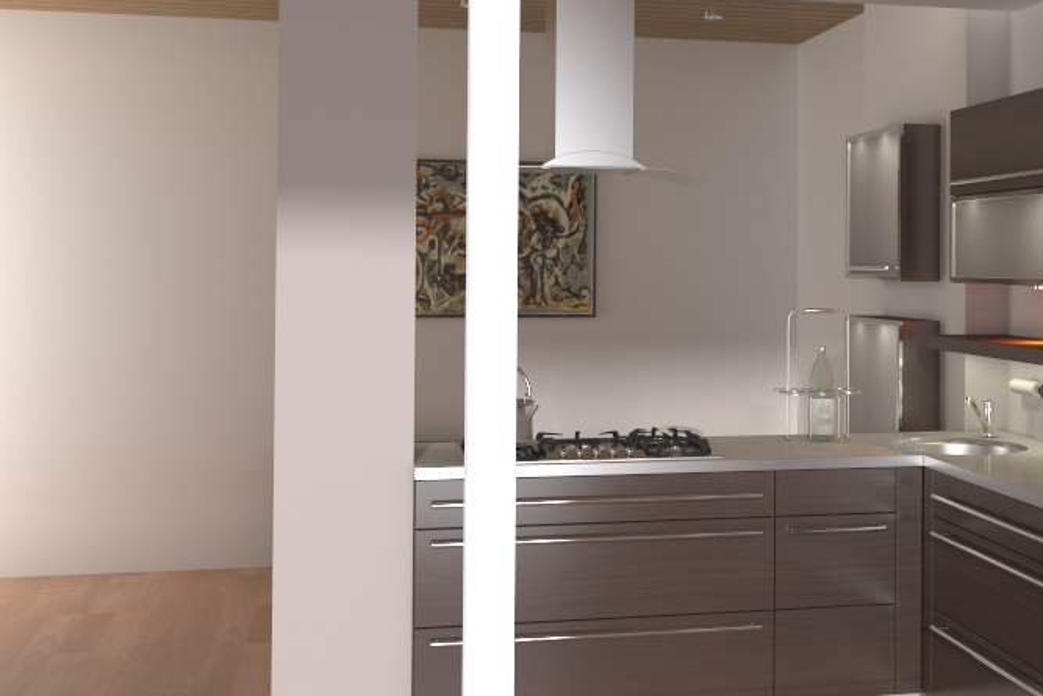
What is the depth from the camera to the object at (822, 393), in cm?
474.3
